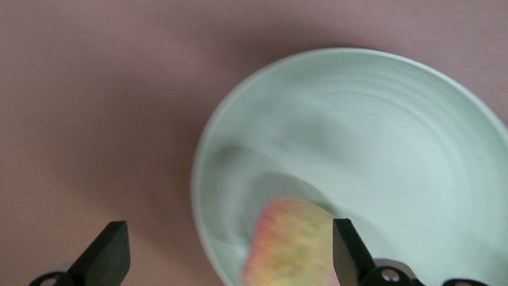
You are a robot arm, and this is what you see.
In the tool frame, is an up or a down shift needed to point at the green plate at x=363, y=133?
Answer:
Shift up.
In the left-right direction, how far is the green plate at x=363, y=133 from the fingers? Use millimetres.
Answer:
Roughly 91mm right for the green plate at x=363, y=133.
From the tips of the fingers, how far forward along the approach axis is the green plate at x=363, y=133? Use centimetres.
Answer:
8.7cm more.
